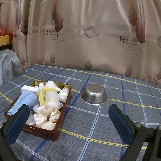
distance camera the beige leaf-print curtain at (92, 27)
50.6 centimeters

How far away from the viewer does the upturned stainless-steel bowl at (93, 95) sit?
37.0 centimeters

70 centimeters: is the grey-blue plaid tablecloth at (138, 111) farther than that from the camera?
No

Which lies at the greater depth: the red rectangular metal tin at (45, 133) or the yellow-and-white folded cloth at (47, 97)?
The yellow-and-white folded cloth

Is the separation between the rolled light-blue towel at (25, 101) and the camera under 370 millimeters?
Yes

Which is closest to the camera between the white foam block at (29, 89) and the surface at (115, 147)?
The surface at (115, 147)

